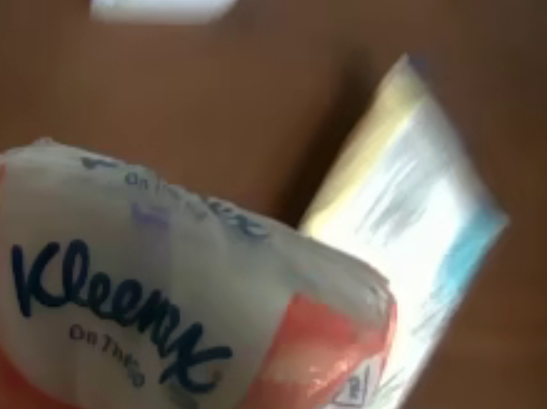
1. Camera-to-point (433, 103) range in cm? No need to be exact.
54
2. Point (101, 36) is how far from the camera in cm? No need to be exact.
42
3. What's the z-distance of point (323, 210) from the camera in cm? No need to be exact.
42
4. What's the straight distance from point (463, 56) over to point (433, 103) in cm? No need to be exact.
5
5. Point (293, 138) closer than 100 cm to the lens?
yes
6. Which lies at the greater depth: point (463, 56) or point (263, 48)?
point (463, 56)
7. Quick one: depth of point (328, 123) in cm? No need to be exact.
49
